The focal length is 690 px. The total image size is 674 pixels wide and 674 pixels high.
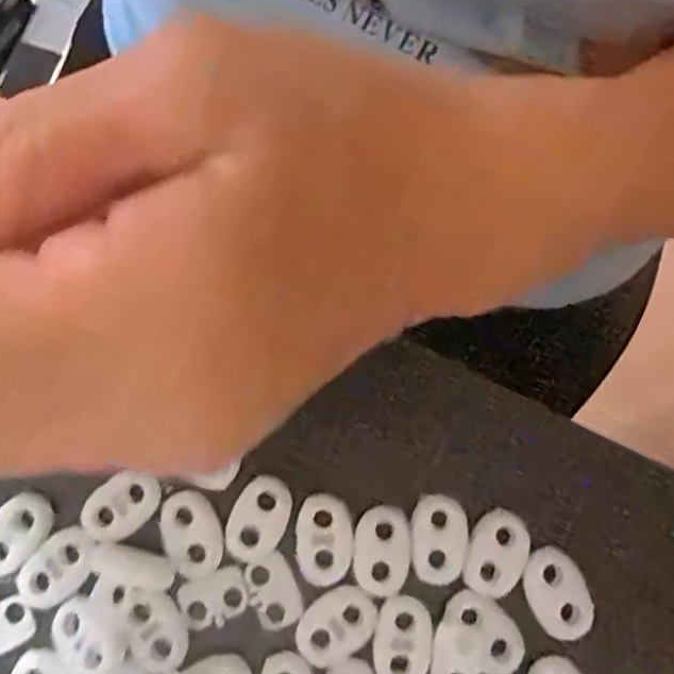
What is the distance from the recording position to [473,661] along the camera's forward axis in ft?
0.635

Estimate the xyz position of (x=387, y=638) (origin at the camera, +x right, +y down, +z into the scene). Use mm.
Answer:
(12, 77, 195)

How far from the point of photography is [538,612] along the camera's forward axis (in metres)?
0.199

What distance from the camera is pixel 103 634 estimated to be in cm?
18.6

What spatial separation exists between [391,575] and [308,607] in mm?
24

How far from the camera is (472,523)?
0.660ft

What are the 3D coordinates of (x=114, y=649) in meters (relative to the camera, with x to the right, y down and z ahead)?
(-0.058, 0.078, 0.185)

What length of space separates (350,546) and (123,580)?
0.061 m

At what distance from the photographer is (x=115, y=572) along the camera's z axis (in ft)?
0.623

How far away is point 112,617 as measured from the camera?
18.8cm

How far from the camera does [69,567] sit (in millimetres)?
191

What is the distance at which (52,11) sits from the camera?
2.011 feet

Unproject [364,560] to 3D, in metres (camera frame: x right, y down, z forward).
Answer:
(0.006, 0.059, 0.197)

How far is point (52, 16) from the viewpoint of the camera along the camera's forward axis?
611 millimetres
